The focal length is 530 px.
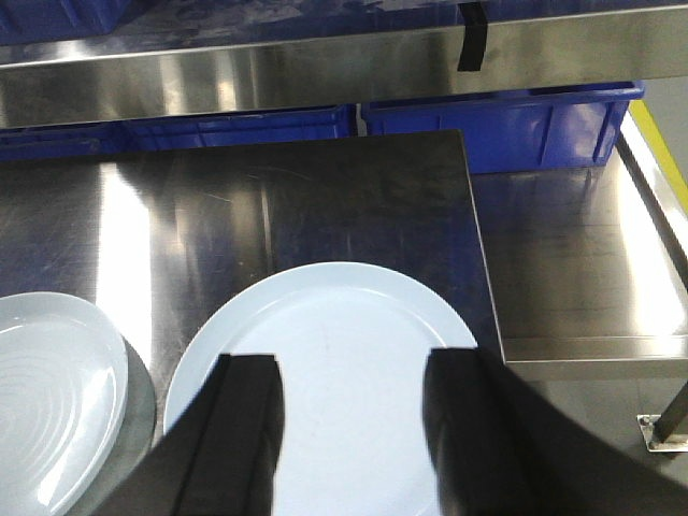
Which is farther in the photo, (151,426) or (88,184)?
(88,184)

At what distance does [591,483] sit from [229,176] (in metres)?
0.435

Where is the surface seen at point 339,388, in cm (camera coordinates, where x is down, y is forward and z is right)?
(8.9, 32.1, -0.4)

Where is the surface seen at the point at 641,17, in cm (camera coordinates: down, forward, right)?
(-16.1, 39.0, 21.3)

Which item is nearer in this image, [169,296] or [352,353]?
[352,353]

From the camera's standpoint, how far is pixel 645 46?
1.326 feet

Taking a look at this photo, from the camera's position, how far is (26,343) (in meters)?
0.370

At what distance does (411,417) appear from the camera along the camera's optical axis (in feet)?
0.994

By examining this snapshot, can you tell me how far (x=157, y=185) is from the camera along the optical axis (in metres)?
0.476

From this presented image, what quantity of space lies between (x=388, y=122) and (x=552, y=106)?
299 millimetres

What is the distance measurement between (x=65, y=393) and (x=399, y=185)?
0.926 feet

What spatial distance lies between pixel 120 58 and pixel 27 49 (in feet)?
0.323

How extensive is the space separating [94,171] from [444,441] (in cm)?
49.0

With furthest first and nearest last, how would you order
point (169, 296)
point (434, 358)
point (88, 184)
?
point (88, 184) > point (169, 296) > point (434, 358)

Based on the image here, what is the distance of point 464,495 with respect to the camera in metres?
0.076

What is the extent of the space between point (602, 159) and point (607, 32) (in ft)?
2.230

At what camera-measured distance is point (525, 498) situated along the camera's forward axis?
0.242 feet

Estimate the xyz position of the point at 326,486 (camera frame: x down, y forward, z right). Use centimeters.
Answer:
(12.9, 28.3, -1.0)

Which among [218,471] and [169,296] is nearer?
[218,471]

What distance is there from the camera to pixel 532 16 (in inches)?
15.61

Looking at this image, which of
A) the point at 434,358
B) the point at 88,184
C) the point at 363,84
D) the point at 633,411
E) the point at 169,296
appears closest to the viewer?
the point at 434,358

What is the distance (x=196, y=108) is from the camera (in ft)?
1.502

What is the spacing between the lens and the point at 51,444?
31.9cm
